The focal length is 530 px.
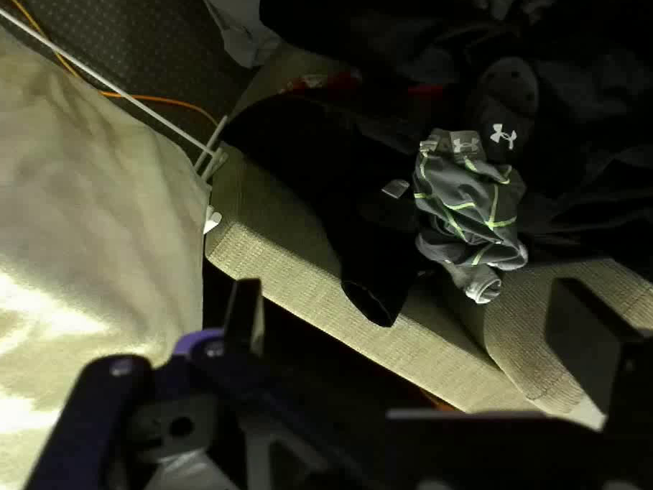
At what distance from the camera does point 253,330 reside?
0.128 m

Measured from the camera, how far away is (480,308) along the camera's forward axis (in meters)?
1.063

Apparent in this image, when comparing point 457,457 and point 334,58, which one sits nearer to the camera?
point 457,457

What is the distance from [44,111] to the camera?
2.168 feet

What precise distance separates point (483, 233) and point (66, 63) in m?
1.063

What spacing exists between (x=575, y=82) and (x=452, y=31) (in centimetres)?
19.5

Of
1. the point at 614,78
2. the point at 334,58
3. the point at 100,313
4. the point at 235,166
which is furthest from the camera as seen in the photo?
the point at 235,166

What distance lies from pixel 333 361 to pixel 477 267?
1.230 feet

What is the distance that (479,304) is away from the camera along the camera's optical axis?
1.063 m

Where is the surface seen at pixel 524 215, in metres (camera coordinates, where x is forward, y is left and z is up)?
(0.906, -0.334, 0.049)

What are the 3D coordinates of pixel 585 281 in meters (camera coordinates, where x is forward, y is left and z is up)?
(0.935, -0.450, -0.063)

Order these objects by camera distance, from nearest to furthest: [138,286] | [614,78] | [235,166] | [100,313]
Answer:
[100,313] → [138,286] → [614,78] → [235,166]

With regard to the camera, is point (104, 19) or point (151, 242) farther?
point (104, 19)

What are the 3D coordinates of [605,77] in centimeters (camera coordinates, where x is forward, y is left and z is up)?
(77.8, -40.4, 24.2)

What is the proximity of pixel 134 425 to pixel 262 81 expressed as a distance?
38.40 inches

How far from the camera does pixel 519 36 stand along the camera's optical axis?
784 millimetres

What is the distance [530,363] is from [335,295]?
0.385m

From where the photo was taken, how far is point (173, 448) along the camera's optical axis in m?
0.112

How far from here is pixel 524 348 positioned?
0.981 metres

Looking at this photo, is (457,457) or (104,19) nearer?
(457,457)

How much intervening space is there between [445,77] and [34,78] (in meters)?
0.598

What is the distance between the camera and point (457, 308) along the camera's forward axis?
1105mm

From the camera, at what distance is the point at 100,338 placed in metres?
0.460
